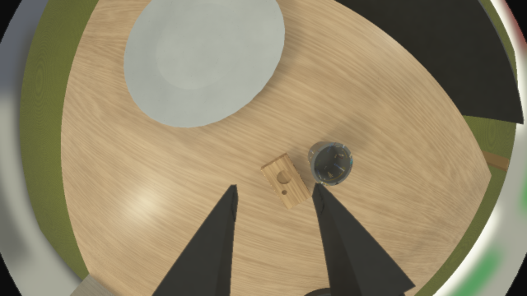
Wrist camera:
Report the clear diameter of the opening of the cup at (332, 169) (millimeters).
45 millimetres
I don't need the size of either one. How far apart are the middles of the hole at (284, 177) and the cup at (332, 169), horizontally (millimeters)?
57 millimetres
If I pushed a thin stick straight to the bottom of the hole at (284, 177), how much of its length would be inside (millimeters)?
6 millimetres
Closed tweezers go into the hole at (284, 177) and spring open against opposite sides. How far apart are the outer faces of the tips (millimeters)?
19 millimetres
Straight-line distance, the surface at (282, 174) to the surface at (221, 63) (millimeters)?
163 millimetres
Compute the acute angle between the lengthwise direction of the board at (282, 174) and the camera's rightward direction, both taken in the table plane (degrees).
58°
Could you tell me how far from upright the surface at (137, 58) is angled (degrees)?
63°
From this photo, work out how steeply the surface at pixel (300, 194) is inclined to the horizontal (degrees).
0°
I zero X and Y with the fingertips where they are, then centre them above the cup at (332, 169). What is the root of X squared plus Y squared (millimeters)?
67 millimetres
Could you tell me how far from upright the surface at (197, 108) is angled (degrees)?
63°
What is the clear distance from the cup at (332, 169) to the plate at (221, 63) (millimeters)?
90 millimetres
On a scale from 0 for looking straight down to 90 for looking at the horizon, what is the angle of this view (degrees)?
12°
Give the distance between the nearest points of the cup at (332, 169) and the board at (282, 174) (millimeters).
17 millimetres
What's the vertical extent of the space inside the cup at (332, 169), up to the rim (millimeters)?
33 millimetres
